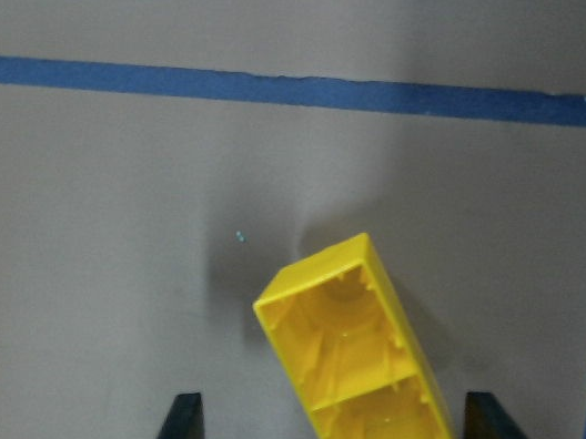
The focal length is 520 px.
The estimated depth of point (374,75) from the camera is 168 millimetres.
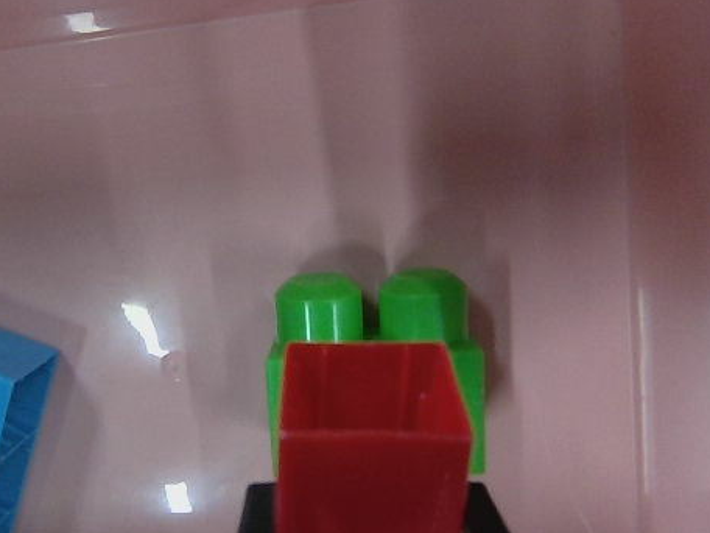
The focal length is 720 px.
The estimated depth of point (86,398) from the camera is 250 millimetres.
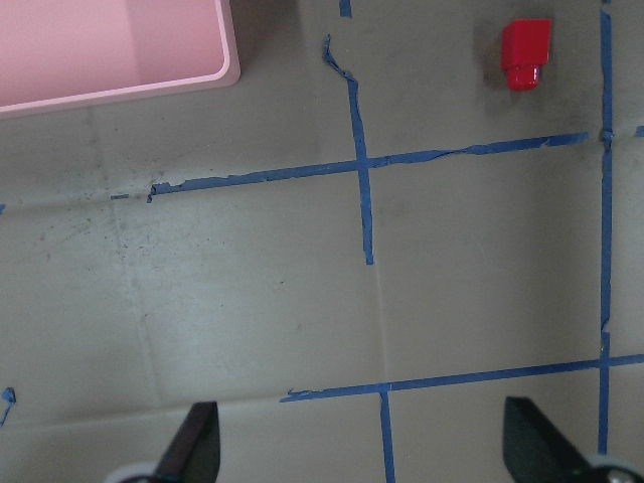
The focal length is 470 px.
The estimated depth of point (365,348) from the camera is 496 millimetres.
